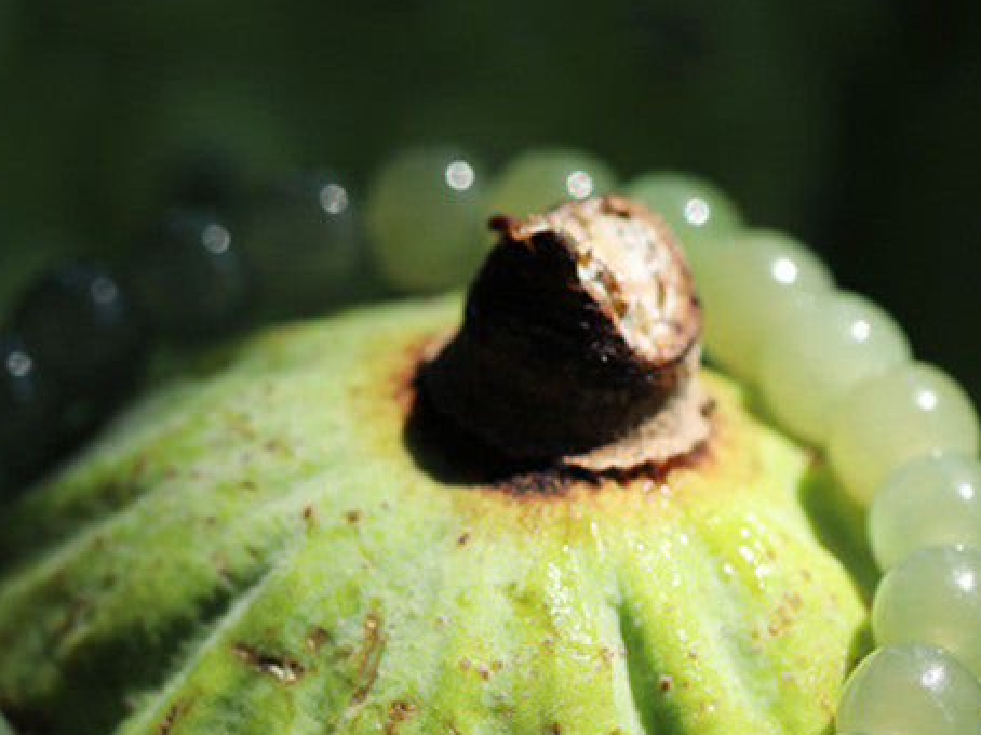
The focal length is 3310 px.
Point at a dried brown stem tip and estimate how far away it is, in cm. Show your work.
Location: (578, 342)
Edges: (523, 463), (638, 204)
Span in the image = √((638 − 523)² + (463 − 204)²) = 283 px
Actual span ≈ 1.6 cm
Depth = focal length × actual span ÷ span in the image = 3310 × 1.6 ÷ 283 = 18.7 cm
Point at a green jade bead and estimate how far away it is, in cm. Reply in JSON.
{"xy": [899, 424], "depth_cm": 19.6}
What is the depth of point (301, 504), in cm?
18.8
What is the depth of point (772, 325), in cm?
20.3
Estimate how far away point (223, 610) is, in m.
0.19
